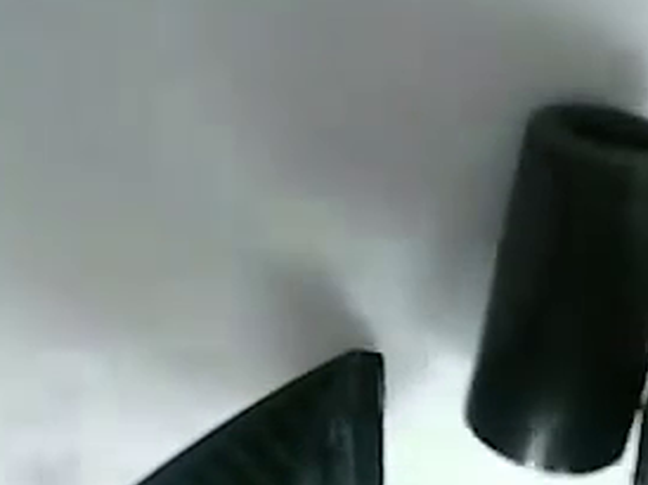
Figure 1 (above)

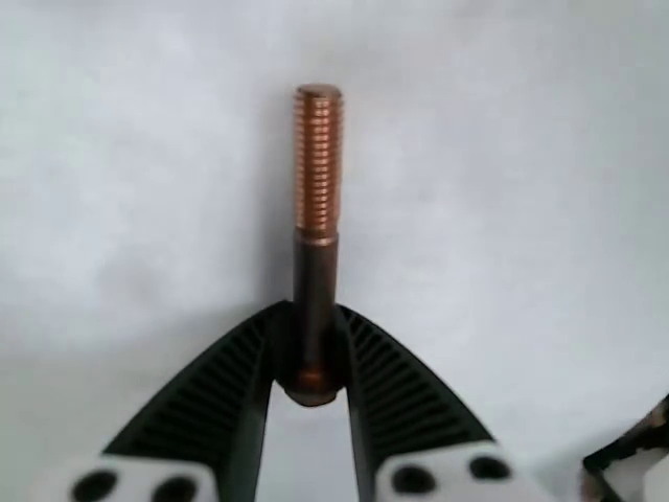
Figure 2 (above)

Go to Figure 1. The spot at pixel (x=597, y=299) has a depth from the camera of 10 cm.
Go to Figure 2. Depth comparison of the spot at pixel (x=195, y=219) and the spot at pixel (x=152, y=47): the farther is the spot at pixel (x=195, y=219).
